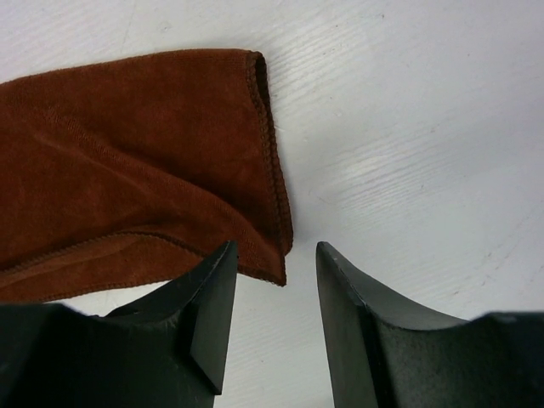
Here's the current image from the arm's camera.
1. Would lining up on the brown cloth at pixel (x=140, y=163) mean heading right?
no
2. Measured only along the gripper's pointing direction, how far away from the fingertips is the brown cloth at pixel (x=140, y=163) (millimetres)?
74
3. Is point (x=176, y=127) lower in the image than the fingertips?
no
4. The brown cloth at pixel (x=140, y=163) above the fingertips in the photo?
yes
